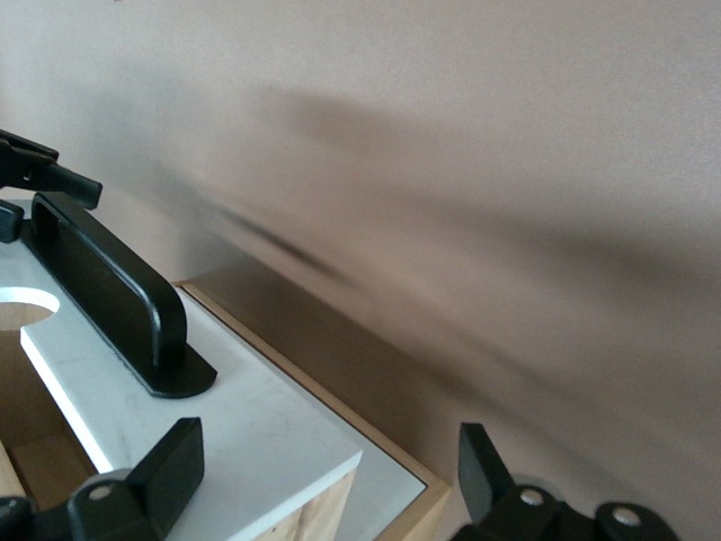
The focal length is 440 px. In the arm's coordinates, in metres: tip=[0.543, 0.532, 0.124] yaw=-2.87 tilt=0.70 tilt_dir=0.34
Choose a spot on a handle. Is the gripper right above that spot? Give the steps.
Handle: at (113, 294)
Going straight down, the gripper lands at: (479, 344)
Offset right in the image ~ -0.144 m
Offset up in the image ~ 0.037 m
Image right, in the arm's axes = (cos(yaw), sin(yaw)) = (cos(-2.87), sin(-2.87)) = (-0.963, -0.268)
Image up, in the arm's axes = (-sin(yaw), cos(yaw)) = (0.268, -0.963)
Move = offset right * image right + offset up * image up = -0.144 * (-0.963, -0.268) + 0.037 * (0.268, -0.963) = (0.149, 0.003) m
Goal = tip + move = (0.543, 0.532) + (0.149, 0.003) = (0.692, 0.535) m
Length of the move = sqrt(0.149**2 + 0.003**2) = 0.149 m
Lined up (within 0.02 m)? 0.149 >= 0.02, so no
